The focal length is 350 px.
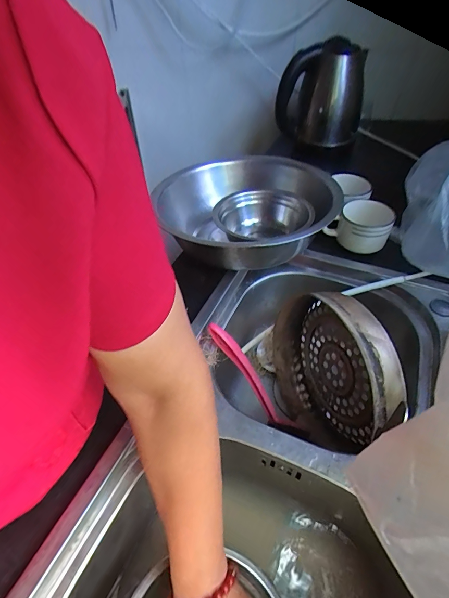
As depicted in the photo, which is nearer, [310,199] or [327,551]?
[327,551]

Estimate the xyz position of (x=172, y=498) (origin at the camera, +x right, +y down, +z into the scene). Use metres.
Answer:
(-0.042, 0.163, 0.283)

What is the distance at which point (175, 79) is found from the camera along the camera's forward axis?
3.056ft

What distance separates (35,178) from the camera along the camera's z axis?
13.7 cm

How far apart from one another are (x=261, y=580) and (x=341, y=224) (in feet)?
1.609

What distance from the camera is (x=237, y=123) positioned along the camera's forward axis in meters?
0.991

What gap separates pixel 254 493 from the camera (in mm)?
434

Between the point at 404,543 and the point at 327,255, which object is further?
the point at 327,255

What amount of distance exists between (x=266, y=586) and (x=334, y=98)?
83.8 centimetres

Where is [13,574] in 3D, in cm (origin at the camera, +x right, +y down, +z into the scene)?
(-18.4, 24.1, 30.2)

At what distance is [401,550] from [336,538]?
0.420 meters

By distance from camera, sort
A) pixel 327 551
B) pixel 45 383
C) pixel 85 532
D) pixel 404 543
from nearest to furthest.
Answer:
pixel 404 543, pixel 45 383, pixel 85 532, pixel 327 551

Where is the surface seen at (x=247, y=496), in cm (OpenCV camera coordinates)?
(2.8, 24.7, 43.3)

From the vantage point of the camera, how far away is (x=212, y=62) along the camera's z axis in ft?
2.871

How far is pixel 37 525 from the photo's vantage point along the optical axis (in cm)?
32.3

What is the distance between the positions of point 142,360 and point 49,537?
21.5 centimetres

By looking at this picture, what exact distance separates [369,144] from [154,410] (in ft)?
2.854

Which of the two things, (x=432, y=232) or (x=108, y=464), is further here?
(x=432, y=232)

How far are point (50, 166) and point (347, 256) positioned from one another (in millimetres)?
512

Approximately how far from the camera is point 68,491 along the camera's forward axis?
341 millimetres

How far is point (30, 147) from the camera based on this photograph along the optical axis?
0.131 m

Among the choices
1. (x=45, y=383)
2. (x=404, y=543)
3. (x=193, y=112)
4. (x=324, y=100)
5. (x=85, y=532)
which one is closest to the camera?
(x=404, y=543)

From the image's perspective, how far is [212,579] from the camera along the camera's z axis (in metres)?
0.301
